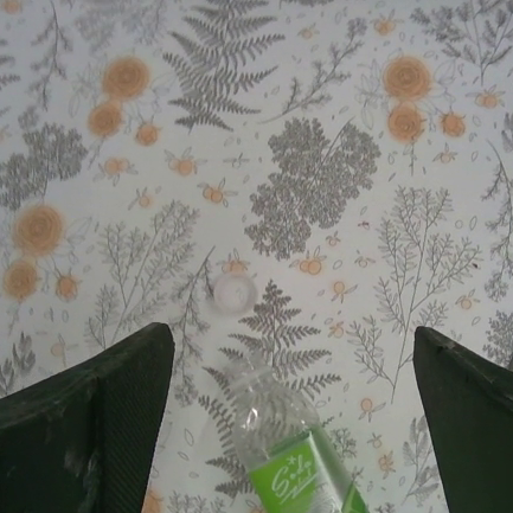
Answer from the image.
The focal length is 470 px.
Question: Turning the photo 90 degrees so its right edge becomes the bottom, would the small white cap at x=232, y=294 be below or above the gripper?
Answer: above

Question: If this image were rotated 180 degrees, which side of the gripper would the small white cap at x=232, y=294 be on, right or left?
Answer: right

